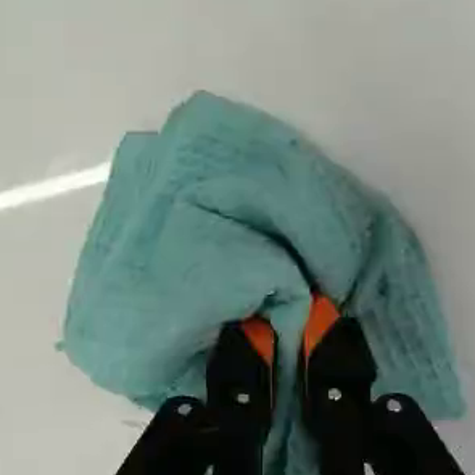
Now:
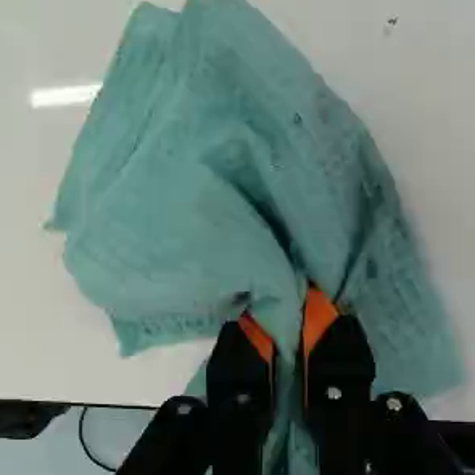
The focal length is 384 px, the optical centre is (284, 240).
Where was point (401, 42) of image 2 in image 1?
hidden
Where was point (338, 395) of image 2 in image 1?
on the gripper
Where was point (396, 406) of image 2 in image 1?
on the gripper
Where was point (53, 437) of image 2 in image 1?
out of view
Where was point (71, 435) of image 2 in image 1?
out of view
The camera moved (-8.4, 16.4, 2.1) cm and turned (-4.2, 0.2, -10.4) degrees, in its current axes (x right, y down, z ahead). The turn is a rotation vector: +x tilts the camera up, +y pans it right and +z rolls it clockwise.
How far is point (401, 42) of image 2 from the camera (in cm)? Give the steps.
Same point in image 1: hidden, so can't triangulate
Depth ~ 19.7 cm
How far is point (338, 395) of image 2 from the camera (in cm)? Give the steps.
Same point in image 1: it moves with the camera, so can't triangulate
Depth ~ 11.7 cm
